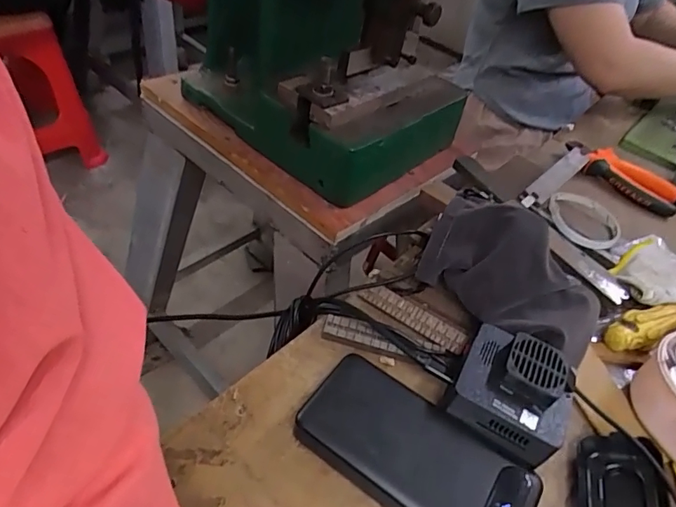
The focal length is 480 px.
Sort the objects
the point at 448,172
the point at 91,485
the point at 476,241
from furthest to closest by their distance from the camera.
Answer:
the point at 448,172, the point at 476,241, the point at 91,485

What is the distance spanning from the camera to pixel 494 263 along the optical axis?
1.229 ft

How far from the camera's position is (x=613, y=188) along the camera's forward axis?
0.592 m

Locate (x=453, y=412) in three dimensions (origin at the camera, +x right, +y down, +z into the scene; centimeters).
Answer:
(8.1, 11.0, 33.7)

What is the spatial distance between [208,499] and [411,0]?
1.501 feet

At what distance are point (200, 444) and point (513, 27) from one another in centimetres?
74.2

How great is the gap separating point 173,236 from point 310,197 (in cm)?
42.2

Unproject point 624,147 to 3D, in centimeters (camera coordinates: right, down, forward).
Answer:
(39.8, -14.8, 66.7)

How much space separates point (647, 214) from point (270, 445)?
51.6 centimetres

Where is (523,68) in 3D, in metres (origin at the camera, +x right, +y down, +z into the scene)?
(0.324, -0.322, 0.839)

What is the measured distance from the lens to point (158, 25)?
171.3 cm

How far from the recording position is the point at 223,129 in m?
0.645

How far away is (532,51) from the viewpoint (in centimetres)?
79.8

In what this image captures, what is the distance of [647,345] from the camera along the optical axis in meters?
0.408

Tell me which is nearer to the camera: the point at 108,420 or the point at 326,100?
the point at 108,420

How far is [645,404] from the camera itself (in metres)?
0.369

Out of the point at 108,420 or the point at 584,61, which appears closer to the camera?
the point at 108,420

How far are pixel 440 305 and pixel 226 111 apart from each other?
396mm

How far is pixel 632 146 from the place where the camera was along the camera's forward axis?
2.187 feet

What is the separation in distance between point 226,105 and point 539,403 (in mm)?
514

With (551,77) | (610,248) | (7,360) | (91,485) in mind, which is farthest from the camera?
(551,77)

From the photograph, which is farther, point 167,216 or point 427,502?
point 167,216

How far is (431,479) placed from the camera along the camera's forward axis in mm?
301
